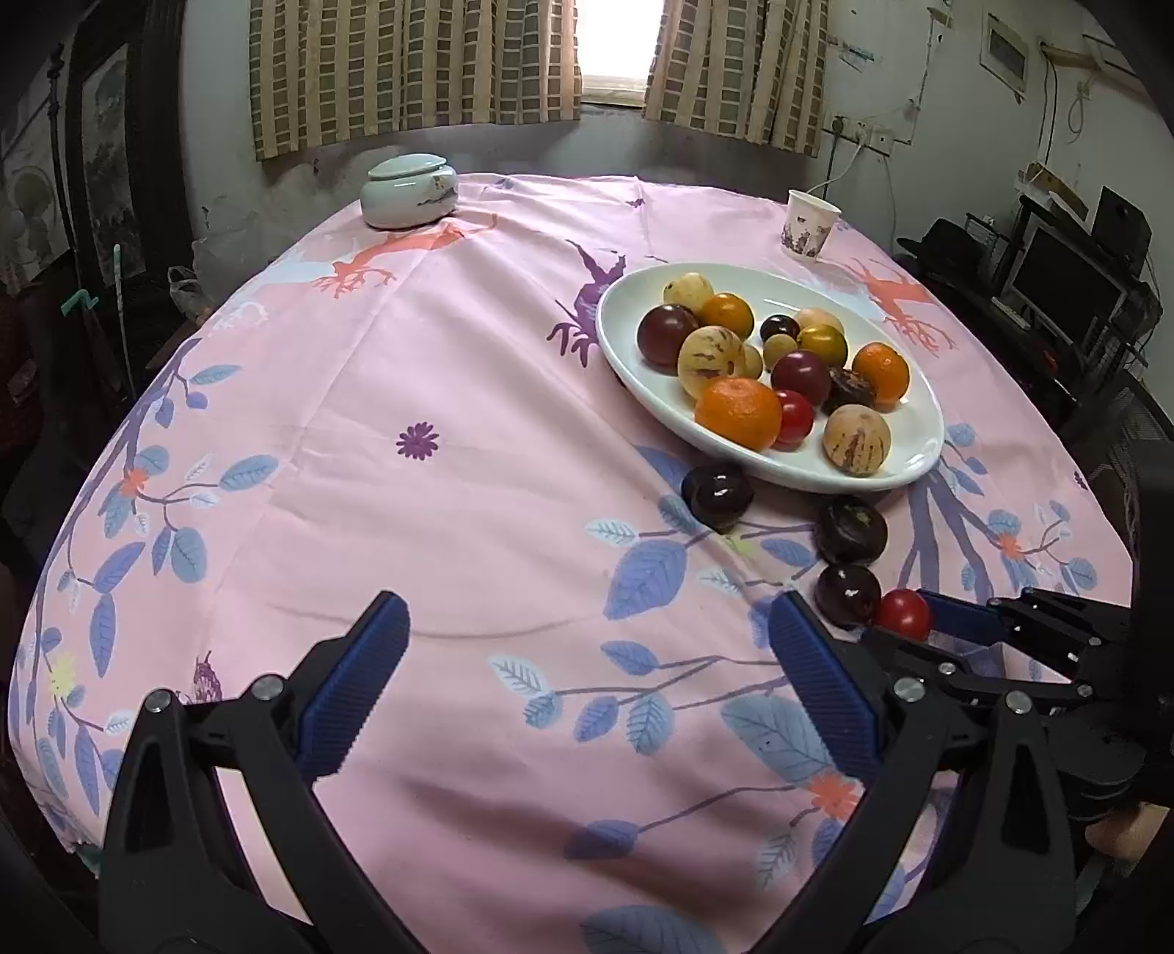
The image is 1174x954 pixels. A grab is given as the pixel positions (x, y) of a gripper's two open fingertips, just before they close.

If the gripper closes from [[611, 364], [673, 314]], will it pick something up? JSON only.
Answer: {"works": false, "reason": "too_narrow"}

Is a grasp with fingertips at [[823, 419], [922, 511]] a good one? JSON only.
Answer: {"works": true}

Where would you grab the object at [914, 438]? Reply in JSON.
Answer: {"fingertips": [[588, 318], [706, 357]]}

